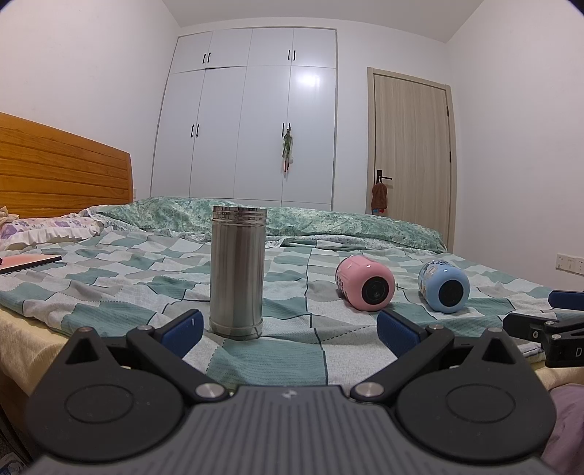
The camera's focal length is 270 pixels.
The estimated depth of the point at x=231, y=256 from the camera is 28.2 centimetres.
Between the point at x=460, y=242 and the point at x=391, y=386, the one that lies farther from the camera is the point at x=460, y=242.
Comparing the point at x=454, y=270 and the point at x=317, y=284, the smaller distance from the camera belongs to the point at x=454, y=270.
